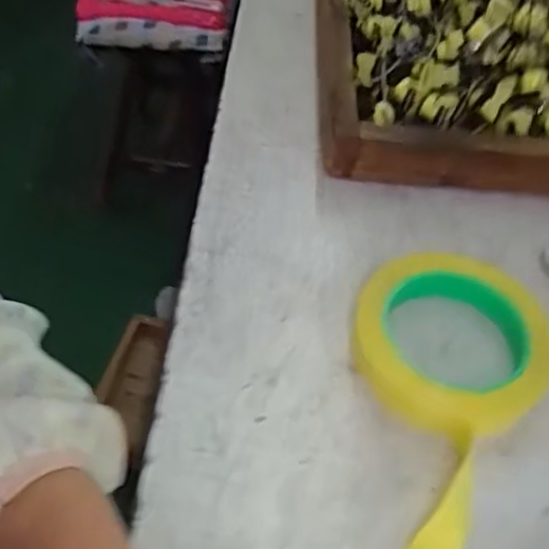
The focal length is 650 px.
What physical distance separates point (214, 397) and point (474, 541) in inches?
5.74

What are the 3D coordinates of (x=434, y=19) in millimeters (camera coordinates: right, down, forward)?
(124, -198, 510)

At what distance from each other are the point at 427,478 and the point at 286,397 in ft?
0.27

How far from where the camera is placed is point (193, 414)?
0.34m

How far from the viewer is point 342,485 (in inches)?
12.50

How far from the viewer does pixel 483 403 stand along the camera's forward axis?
0.33 metres

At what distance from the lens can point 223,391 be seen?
0.35 m

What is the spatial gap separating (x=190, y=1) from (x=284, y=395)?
90.3 centimetres

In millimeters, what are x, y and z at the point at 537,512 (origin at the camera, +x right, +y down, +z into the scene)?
(130, 117, 317)

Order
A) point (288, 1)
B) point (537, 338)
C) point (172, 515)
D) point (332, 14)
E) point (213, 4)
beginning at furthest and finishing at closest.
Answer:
1. point (213, 4)
2. point (288, 1)
3. point (332, 14)
4. point (537, 338)
5. point (172, 515)

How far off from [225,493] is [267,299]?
12.2cm

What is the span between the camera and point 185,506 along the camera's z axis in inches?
12.01

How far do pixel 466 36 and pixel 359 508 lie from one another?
33.1 centimetres

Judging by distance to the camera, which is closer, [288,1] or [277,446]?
[277,446]

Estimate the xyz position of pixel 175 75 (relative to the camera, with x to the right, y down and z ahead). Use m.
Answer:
(-0.237, -0.477, 1.564)

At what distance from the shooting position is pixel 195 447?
12.77 inches

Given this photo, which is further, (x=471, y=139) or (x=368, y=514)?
(x=471, y=139)

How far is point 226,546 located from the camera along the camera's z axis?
0.29 metres

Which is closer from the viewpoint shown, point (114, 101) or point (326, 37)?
point (326, 37)

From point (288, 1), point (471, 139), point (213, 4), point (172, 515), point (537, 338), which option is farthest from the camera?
point (213, 4)

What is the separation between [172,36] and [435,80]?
68.2 centimetres

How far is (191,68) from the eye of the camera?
59.11 inches

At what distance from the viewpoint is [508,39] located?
1.552ft
